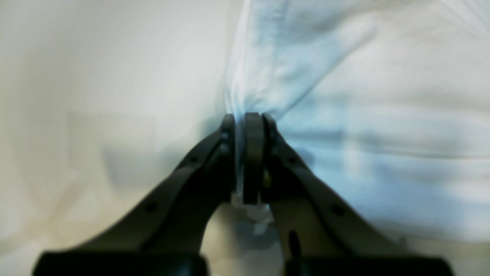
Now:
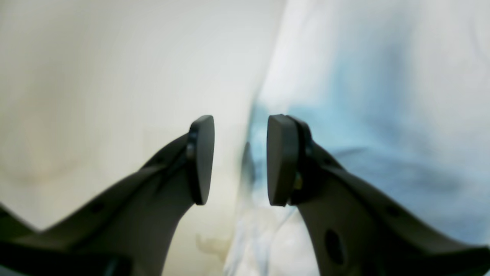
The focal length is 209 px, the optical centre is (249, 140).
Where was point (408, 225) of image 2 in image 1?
on the gripper
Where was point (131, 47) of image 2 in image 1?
out of view
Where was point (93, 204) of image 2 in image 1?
on the gripper
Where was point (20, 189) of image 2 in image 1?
out of view
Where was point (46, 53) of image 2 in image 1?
out of view
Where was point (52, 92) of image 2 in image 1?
out of view
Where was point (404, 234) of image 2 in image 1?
on the gripper
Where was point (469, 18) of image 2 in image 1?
out of view
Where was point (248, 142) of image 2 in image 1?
hidden
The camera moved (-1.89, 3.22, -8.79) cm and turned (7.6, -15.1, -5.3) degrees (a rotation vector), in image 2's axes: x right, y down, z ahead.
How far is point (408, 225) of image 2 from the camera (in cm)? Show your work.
Same point in image 1: it moves with the camera, so can't triangulate
Depth by eye: about 5.3 cm
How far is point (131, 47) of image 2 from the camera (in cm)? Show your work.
Same point in image 1: out of view, so can't triangulate
Depth by eye: about 19.3 cm
